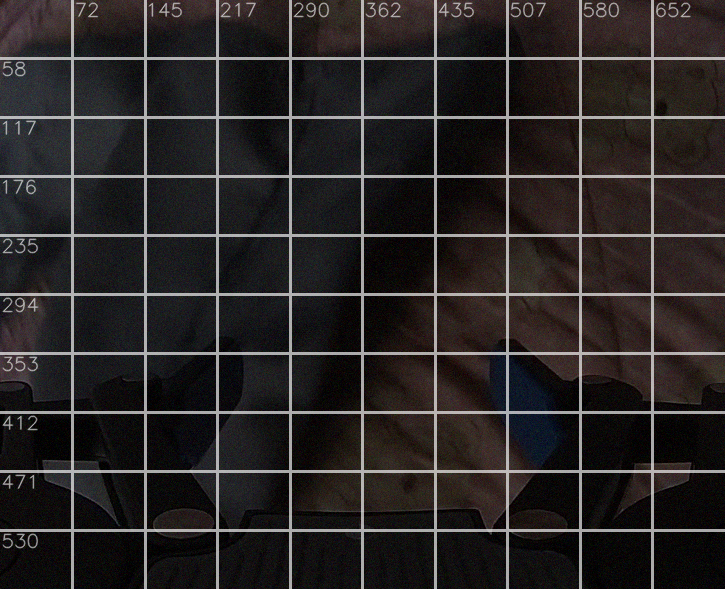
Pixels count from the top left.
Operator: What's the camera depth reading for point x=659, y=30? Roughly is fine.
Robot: Looks like 215 millimetres.
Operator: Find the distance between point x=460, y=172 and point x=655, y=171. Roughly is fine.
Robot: Approximately 79 millimetres.
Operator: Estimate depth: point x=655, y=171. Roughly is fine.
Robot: Depth: 204 millimetres.
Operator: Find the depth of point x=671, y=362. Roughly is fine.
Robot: Roughly 185 millimetres from the viewpoint.
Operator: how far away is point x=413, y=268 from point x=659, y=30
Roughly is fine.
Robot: About 148 millimetres apart.
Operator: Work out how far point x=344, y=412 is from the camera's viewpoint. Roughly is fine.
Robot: It's about 226 millimetres away.
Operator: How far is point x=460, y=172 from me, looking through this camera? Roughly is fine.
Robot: 236 millimetres from the camera.
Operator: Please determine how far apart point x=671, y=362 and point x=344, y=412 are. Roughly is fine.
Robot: Close to 121 millimetres.
